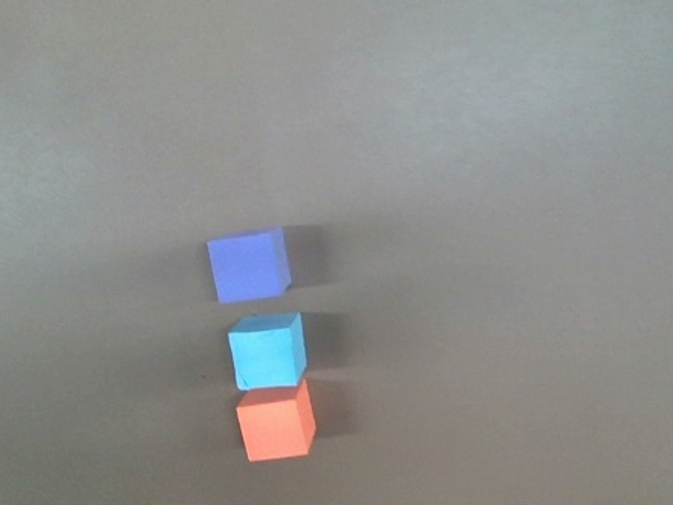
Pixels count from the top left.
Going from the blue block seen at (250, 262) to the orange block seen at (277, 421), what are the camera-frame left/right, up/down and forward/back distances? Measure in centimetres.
1.9 right, 15.7 down, 4.5 forward
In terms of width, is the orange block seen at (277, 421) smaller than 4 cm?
no
